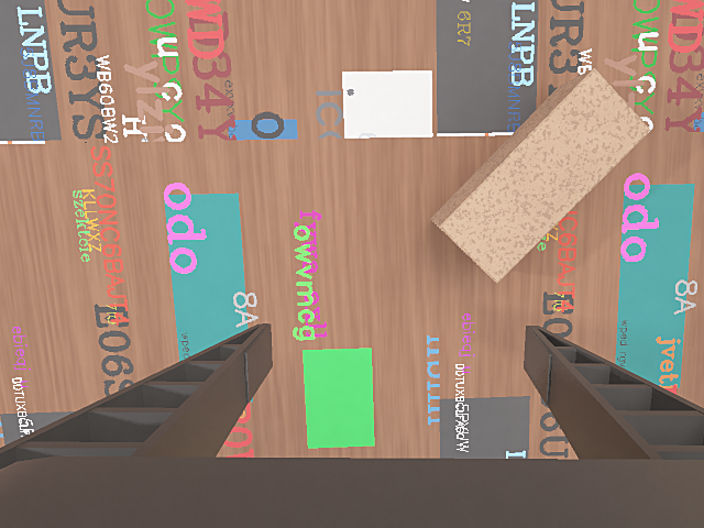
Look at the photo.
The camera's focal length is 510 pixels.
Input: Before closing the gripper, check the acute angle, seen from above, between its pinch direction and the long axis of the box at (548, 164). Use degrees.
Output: 46
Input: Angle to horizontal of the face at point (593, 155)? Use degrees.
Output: 0
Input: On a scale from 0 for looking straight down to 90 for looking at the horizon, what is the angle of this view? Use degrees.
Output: 10
